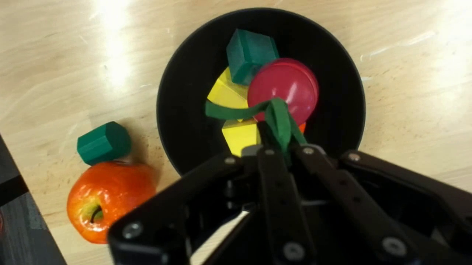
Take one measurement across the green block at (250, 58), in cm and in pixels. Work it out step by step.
Real size ≈ 4.6 cm
Opposite edges: (244, 85), (257, 33)
Size in pixels = √((257 − 244)² + (85 − 33)²) = 54 px
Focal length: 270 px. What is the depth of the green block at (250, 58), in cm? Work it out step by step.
Depth = focal length × real size / size in pixels = 270 × 4.6 / 54 = 23.0 cm
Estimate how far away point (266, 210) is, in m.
0.081
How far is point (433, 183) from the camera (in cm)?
9.8
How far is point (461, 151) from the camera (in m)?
0.280
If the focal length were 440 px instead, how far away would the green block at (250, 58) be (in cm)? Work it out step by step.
Depth = focal length × real size / size in pixels = 440 × 4.6 / 54 = 37.5 cm
